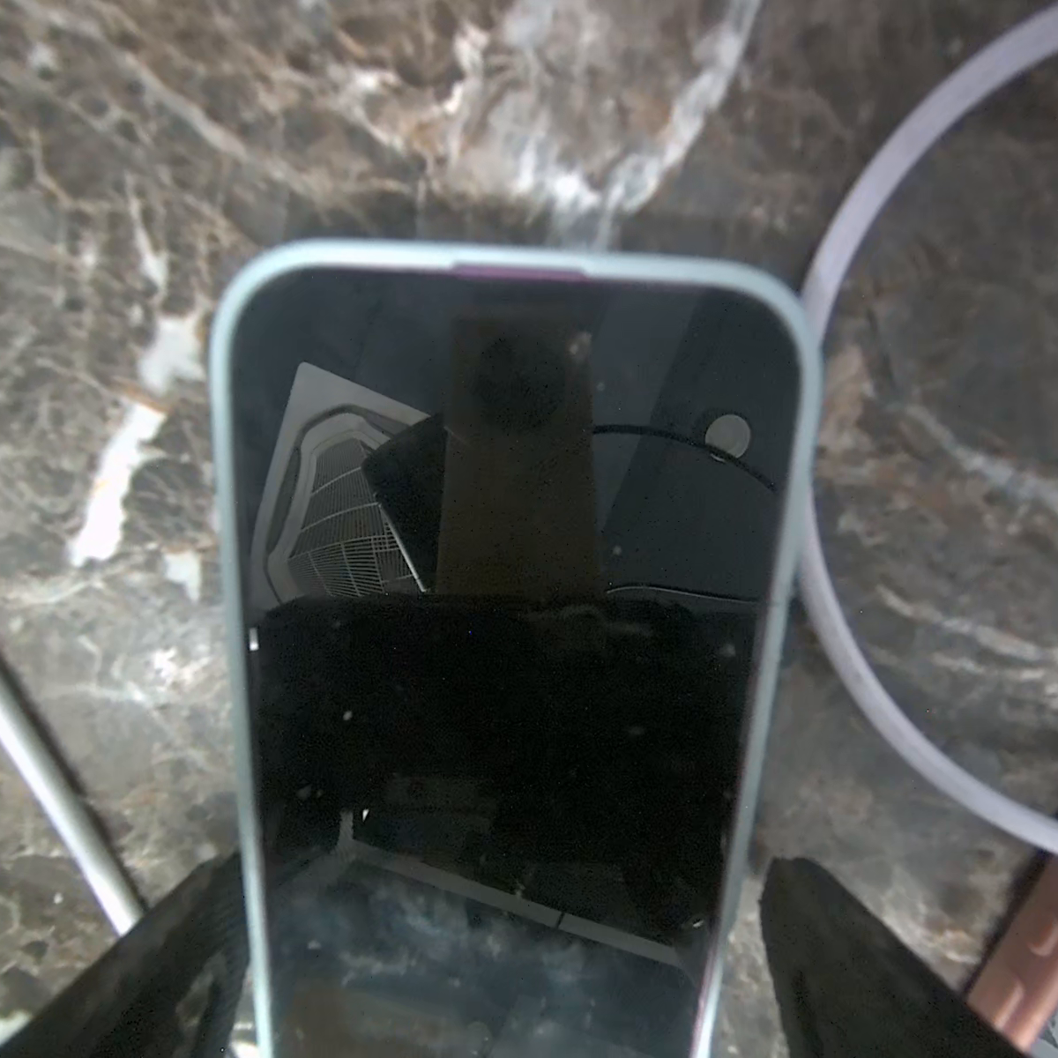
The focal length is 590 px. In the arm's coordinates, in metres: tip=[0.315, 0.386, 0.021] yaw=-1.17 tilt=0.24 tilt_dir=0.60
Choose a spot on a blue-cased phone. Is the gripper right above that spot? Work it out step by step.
Blue-cased phone: at (504, 550)
Where the gripper would land: (503, 879)
Gap right in the image ≈ 0.000 m
Gap up in the image ≈ 0.052 m
Image right, in the arm's axes = (cos(yaw), sin(yaw)) = (cos(-1.17), sin(-1.17)) = (0.390, -0.921)
Image up, in the arm's axes = (-sin(yaw), cos(yaw)) = (0.921, 0.390)
Move = gap right * image right + gap up * image up = 0.000 * (0.390, -0.921) + 0.052 * (0.921, 0.390) = (0.048, 0.020) m
Target = tip + move = (0.315, 0.386) + (0.048, 0.020) = (0.363, 0.406) m
Length of the move = sqrt(0.048^2 + 0.020^2) = 0.052 m
Lined up (within 0.02 m)? 0.052 >= 0.02, so no
